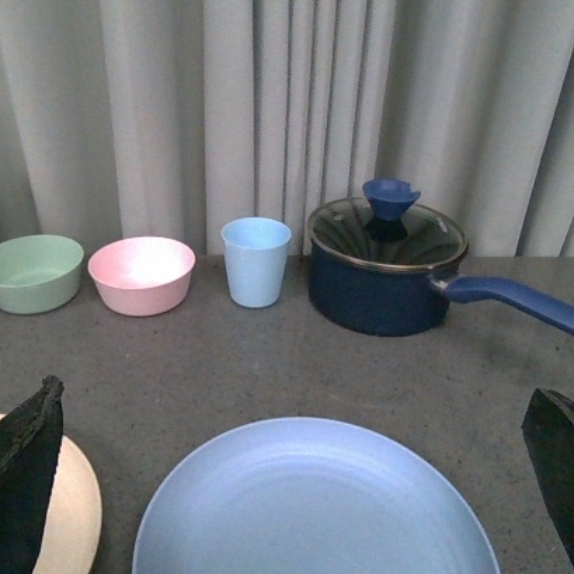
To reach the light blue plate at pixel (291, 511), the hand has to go right.
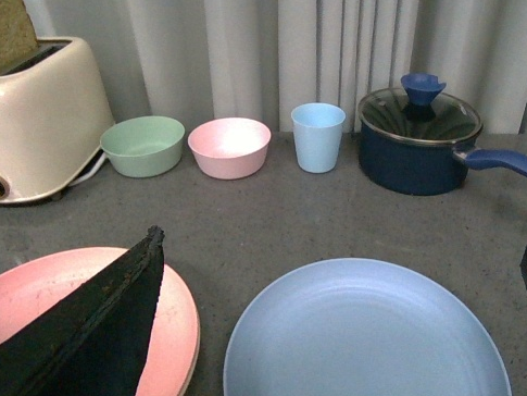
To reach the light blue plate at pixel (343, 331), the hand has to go right.
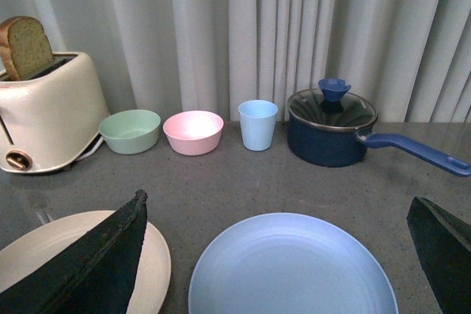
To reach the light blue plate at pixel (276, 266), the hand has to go right.
